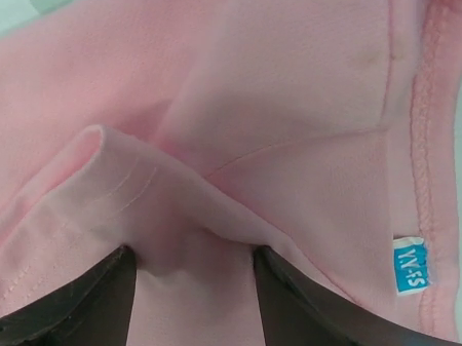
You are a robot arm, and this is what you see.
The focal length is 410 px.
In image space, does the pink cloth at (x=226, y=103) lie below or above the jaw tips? above
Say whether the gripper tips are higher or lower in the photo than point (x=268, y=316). higher
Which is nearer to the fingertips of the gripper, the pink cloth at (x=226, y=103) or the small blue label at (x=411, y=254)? the pink cloth
